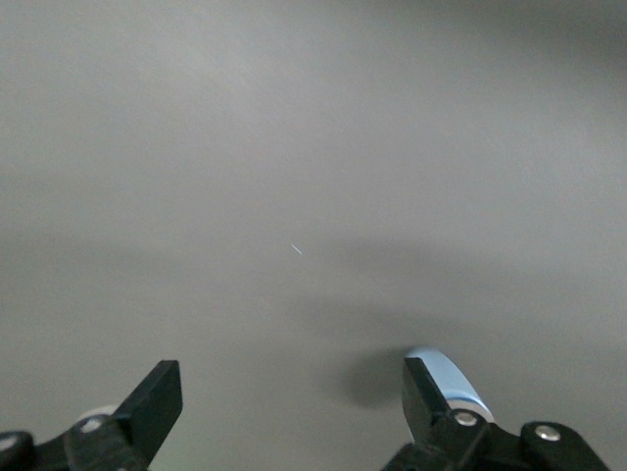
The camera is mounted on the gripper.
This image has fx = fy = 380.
[request] Check if the point at (x=537, y=203) is closer to camera than the point at (x=218, y=399).
[reply] Yes
[request] Report the depth value at the point at (x=366, y=422). Answer in m. A rough figure will do.
[reply] 0.49 meters
[request] Distance of the point at (x=69, y=210) relative to the point at (x=218, y=399) (m)? A rough figure will do.
[reply] 0.29 meters
[request] What's the distance from my viewpoint to the point at (x=69, y=210) (m)? A rough figure will do.
[reply] 0.43 meters
